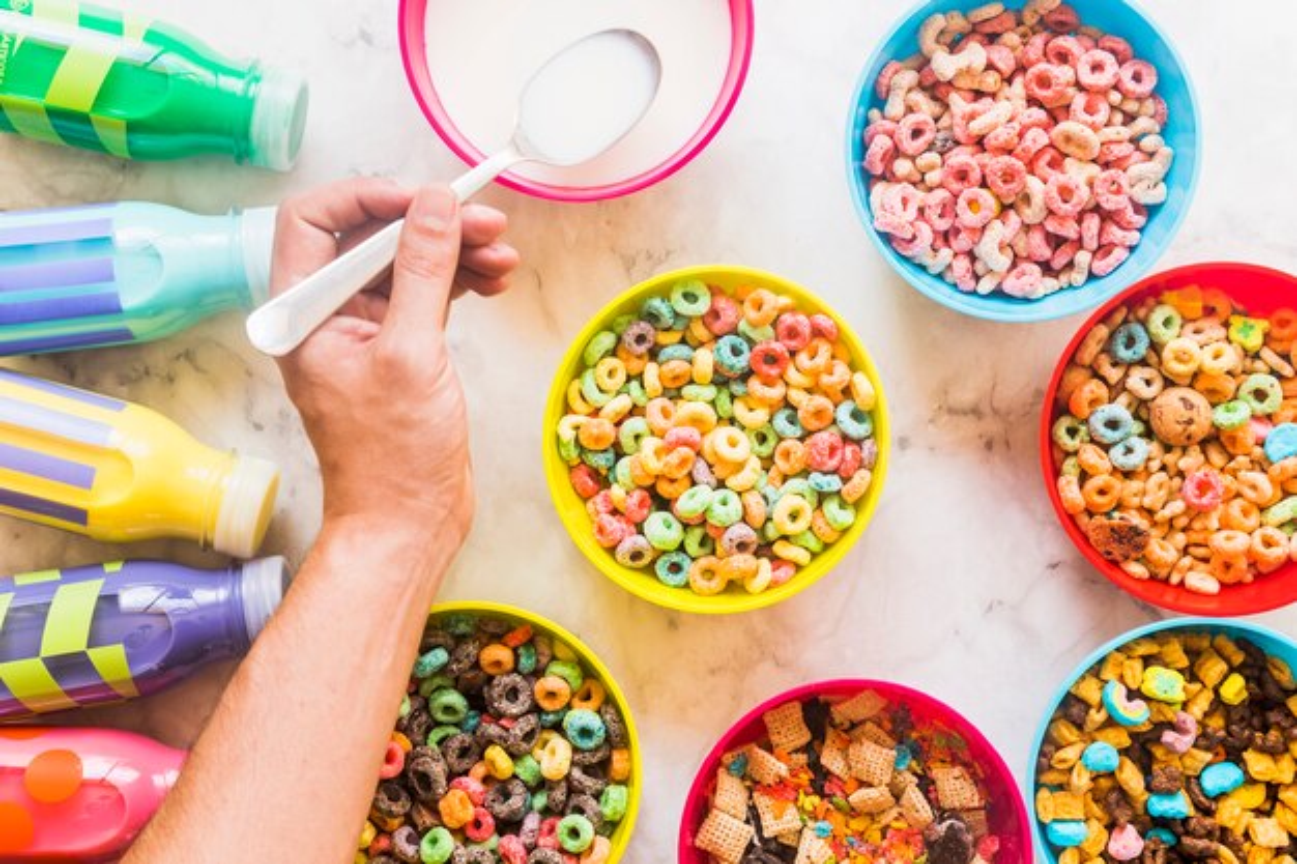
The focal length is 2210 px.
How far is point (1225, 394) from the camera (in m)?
0.825
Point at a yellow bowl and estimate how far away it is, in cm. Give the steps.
Pixel: (577, 506)
Edge pixels: (676, 606), (730, 266)
Span in the image = √((730 − 676)² + (606 − 266)²) = 344 px
Physical span ≈ 12.8 cm
Distance = focal length × physical span / span in the image = 2210 × 12.8 / 344 = 82.2 cm
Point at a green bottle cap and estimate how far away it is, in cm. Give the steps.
Pixel: (278, 119)
Edge pixels: (272, 168), (284, 69)
Span in the image = √((284 − 272)² + (168 − 69)²) = 100 px
Physical span ≈ 3.7 cm
Distance = focal length × physical span / span in the image = 2210 × 3.7 / 100 = 81.8 cm
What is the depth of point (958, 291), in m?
0.822
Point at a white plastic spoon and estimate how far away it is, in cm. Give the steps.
Pixel: (541, 133)
Edge pixels: (255, 344), (653, 50)
Span in the image = √((653 − 255)² + (344 − 50)²) = 495 px
Physical span ≈ 18.3 cm
Distance = focal length × physical span / span in the image = 2210 × 18.3 / 495 = 81.7 cm
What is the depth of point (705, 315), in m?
0.830
